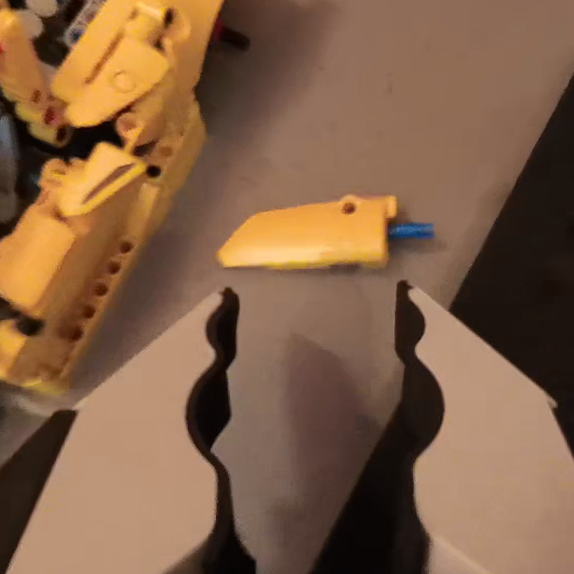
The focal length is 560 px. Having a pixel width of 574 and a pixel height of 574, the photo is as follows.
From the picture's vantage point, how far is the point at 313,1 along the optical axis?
0.749ft

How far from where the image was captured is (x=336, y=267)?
7.47 inches

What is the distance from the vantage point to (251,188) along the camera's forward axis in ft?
0.659

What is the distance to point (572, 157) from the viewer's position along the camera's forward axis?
0.598 feet
